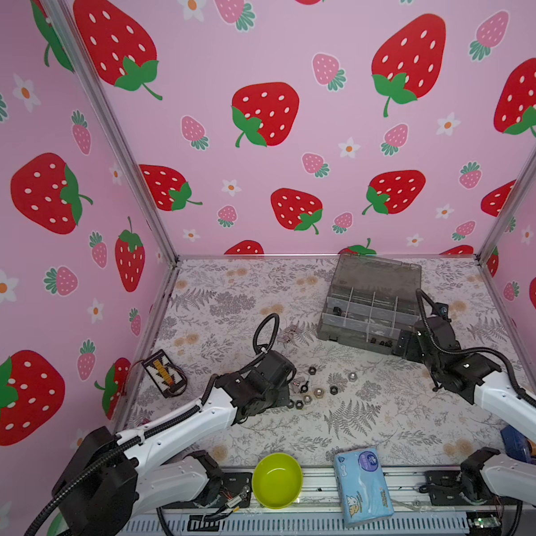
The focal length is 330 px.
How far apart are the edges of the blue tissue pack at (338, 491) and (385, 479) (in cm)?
10.6
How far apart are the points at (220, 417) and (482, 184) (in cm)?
102.2
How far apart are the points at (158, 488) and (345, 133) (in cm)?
92.5
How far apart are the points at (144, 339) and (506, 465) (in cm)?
102.8
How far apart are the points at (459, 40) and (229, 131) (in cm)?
60.7
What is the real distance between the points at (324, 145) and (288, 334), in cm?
57.4
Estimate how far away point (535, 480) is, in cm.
53.9
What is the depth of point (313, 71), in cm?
80.5
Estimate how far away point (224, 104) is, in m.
0.857
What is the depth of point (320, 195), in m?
1.072
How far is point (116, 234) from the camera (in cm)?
95.0
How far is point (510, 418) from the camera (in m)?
0.520
